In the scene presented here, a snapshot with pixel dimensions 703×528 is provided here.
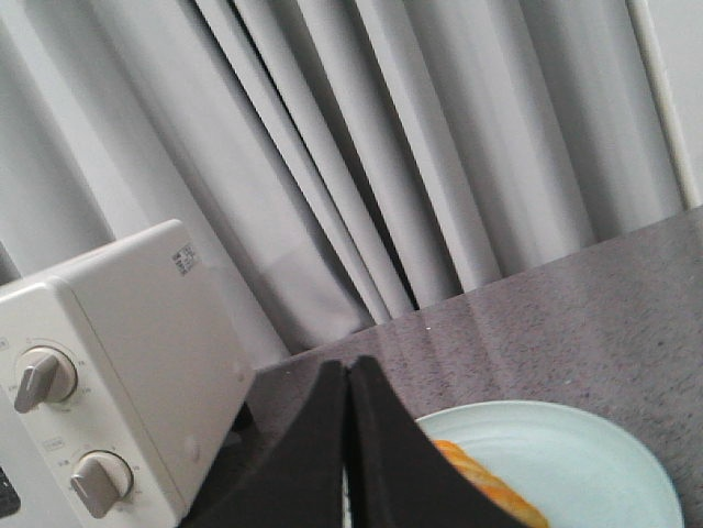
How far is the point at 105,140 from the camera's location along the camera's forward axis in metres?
0.596

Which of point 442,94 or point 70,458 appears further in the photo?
point 442,94

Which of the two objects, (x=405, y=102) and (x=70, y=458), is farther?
(x=405, y=102)

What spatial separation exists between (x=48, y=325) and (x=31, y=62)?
1.256 feet

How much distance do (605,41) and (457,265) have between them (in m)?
0.282

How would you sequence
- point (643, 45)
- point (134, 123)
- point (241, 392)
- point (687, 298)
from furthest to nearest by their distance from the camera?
point (134, 123) → point (643, 45) → point (241, 392) → point (687, 298)

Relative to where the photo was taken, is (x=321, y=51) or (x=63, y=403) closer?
(x=63, y=403)

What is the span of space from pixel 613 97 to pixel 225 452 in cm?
52.9

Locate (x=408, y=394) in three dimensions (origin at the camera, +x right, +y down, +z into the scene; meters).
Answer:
(0.045, 0.121, 0.460)

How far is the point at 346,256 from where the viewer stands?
0.637 meters

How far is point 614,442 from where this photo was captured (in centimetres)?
28.1

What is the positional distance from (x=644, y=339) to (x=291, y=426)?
389 millimetres

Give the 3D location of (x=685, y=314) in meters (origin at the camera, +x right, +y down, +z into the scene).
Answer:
(0.250, 0.047, 0.412)

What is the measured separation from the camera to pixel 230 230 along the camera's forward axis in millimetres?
647

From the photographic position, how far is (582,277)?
1.799 feet

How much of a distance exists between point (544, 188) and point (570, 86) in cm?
11.1

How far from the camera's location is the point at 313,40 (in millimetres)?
581

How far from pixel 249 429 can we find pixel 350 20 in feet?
1.416

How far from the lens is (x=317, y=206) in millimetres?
626

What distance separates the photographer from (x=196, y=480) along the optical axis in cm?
37.7

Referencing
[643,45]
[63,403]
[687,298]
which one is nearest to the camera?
[63,403]

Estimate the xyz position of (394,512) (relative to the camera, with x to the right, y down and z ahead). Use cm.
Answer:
(0.5, 3.0, 6.3)

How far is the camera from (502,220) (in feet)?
2.044
